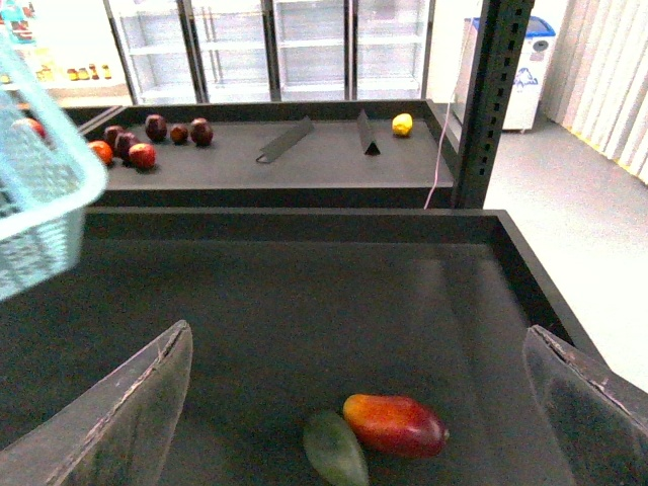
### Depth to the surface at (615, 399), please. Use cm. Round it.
Around 7 cm.

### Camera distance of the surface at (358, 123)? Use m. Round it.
About 1.48 m from the camera.

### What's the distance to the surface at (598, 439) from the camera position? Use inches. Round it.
It's 3 in away.

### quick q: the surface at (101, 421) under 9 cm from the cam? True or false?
True

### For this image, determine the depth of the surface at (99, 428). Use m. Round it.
It's about 0.06 m away.

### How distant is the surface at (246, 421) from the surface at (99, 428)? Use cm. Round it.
Best guess: 49 cm.

